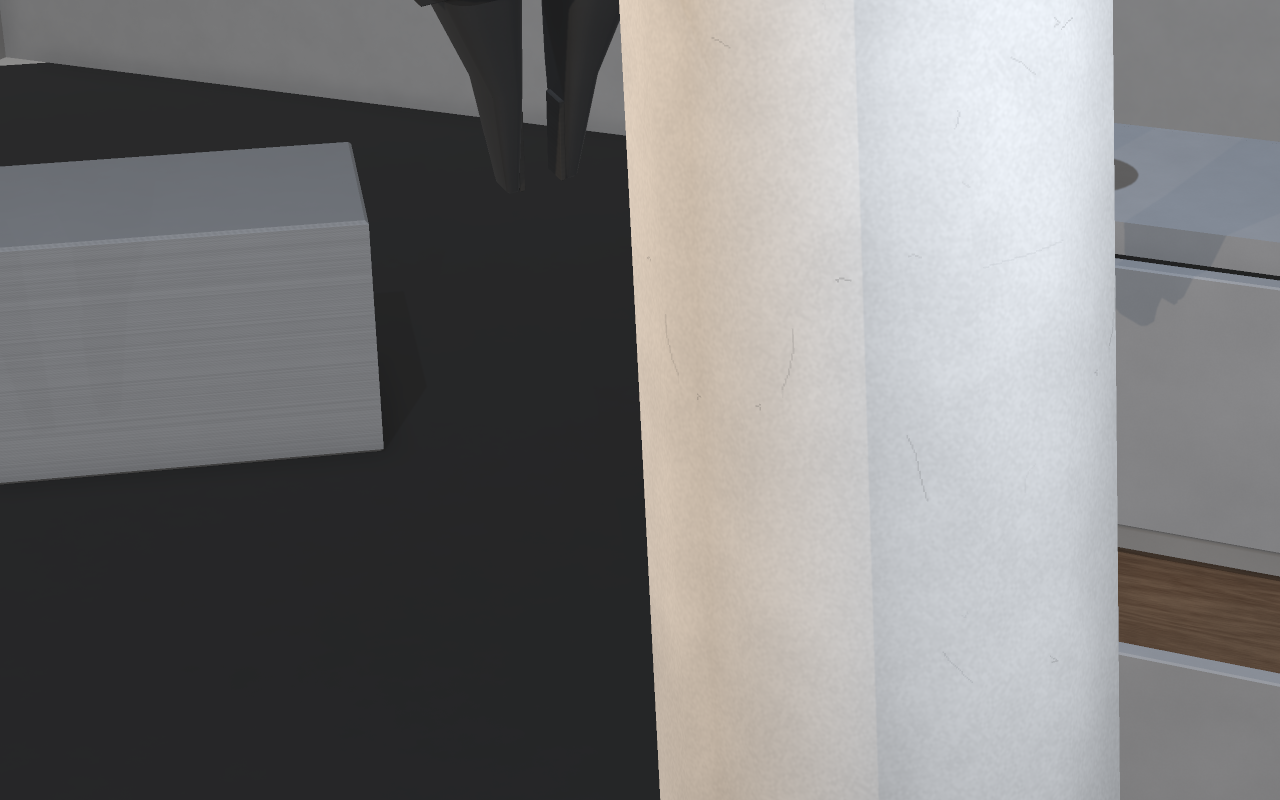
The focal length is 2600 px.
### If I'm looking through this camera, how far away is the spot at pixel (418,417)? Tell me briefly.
Around 3.22 m.

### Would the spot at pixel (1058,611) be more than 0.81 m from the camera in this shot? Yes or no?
no

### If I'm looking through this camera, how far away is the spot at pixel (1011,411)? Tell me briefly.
Approximately 0.38 m.

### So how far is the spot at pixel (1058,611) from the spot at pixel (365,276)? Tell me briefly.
That's roughly 2.68 m.

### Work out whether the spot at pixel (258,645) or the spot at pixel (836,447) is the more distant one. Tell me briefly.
It's the spot at pixel (258,645).

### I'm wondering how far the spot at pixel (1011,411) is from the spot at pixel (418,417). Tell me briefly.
I'd say 2.86 m.

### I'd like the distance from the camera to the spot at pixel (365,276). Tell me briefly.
I'd say 3.04 m.

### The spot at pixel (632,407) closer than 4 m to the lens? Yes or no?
yes

